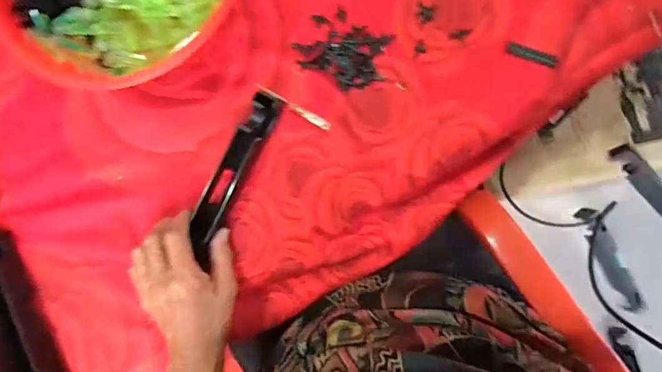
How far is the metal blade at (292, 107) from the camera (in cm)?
38.9
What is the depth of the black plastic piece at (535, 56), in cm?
36.5
